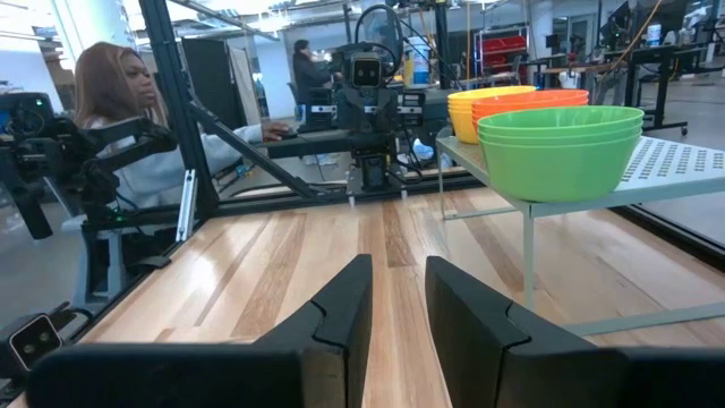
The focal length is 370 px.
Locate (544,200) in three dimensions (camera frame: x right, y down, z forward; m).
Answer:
(0.136, -0.006, 0.281)

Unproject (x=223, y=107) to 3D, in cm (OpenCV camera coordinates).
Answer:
(-114.6, -80.8, 296.6)

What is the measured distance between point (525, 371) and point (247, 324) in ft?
1.33

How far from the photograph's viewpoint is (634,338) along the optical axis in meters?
0.32

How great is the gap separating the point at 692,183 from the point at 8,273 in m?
3.13

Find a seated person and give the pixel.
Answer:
[104, 86]

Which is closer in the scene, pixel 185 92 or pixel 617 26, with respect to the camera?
pixel 185 92

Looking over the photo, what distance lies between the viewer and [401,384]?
30.7cm

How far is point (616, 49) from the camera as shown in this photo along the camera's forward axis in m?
3.83

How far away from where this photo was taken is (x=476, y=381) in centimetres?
7.1

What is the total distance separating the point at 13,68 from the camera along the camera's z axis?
3.33 metres

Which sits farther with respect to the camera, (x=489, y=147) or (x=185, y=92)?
(x=185, y=92)

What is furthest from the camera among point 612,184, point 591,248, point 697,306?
point 591,248

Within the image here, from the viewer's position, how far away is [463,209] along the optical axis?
0.65m

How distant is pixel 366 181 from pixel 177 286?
399mm

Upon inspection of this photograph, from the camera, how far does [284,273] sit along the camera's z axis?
51.3 centimetres

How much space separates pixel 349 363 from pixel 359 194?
68.8 cm

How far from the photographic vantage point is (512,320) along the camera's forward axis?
0.221ft
